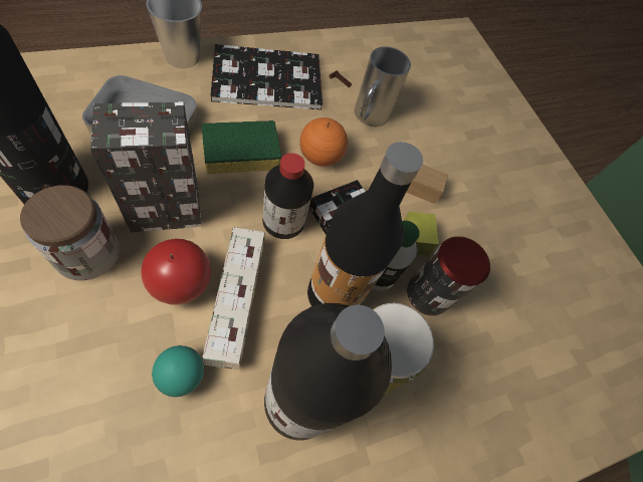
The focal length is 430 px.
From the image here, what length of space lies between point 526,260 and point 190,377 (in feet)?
1.722

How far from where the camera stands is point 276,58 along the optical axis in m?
0.781

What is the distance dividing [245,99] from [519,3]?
221.5 cm

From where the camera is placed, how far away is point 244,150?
0.646m

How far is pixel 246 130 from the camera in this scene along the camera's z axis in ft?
2.182

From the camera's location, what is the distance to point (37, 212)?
470mm

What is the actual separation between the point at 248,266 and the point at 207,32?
1591mm

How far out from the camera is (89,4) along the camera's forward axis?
1768 millimetres

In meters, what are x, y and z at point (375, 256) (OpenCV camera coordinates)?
(0.052, 0.015, 0.413)

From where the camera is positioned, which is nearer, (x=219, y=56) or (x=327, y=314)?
(x=327, y=314)

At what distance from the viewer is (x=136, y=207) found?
0.541 metres

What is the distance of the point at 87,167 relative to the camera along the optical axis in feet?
2.063

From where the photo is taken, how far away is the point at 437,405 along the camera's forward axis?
1.797ft

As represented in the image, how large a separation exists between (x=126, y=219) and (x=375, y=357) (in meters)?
0.418

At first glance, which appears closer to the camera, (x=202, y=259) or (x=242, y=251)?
(x=202, y=259)

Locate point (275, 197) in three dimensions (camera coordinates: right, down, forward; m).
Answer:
(-0.058, -0.055, 0.539)

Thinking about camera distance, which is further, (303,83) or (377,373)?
(303,83)
